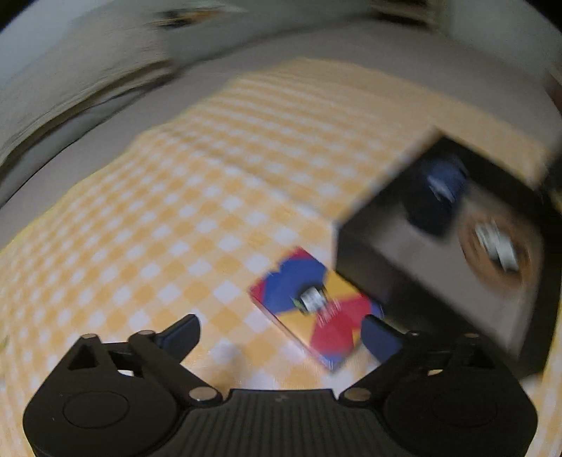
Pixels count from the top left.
Q1. From where this photo was taken, how far away is the black box @ (368, 266)? Answer in a sentence.
A1. Seen from the camera, the black box @ (368, 266) lies at a depth of 16.9 cm.

Q2. Determine whether the yellow checked cloth @ (175, 228) is positioned at a distance of less than 20 cm from the camera. Write 1 for yes and 0 for no.
A2. 0

Q3. which is deeper pixel (72, 316) or pixel (234, 56)
Answer in a sentence.
A3. As for pixel (72, 316) and pixel (234, 56), the farther away is pixel (234, 56).

Q4. Estimate how far from the lens pixel (312, 184) is. Answer in a sentence.
A4. The camera is separated from pixel (312, 184) by 29.2 cm.

